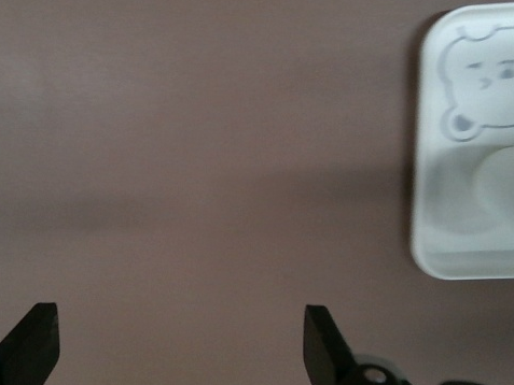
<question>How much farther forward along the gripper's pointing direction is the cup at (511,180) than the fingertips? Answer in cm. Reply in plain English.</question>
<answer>For the fingertips to be even with the cup at (511,180), the arm must advance 14.5 cm.</answer>
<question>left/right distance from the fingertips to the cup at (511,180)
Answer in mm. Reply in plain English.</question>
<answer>The left-right offset of the cup at (511,180) with respect to the end effector is 234 mm right.</answer>
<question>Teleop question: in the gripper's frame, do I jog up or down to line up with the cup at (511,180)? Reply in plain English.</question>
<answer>In the gripper's own frame, the vertical direction toward the cup at (511,180) is up.</answer>
